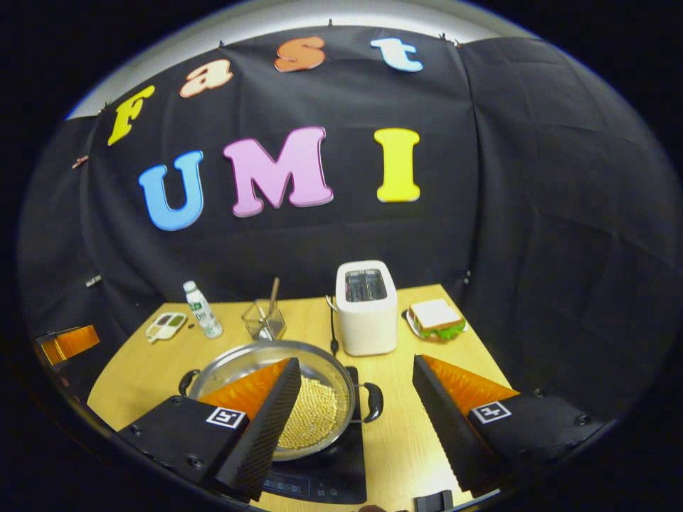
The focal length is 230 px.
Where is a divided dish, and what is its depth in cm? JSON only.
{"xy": [166, 326], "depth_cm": 57.8}
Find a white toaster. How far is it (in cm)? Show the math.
Location: (365, 307)
Endpoints: (336, 310), (397, 306)
Apparent size = sqrt((397 - 336)**2 + (310 - 306)**2) = 61 px
Real size ~ 11.7 cm
Depth = focal length * real size / apparent size = 230 * 11.7 / 61 = 44.1 cm
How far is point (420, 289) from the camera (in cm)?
73.9
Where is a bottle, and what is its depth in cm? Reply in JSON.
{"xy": [202, 310], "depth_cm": 53.2}
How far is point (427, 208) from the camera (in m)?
0.803
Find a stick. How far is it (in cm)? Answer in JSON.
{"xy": [274, 293], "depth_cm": 58.9}
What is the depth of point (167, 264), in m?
0.732
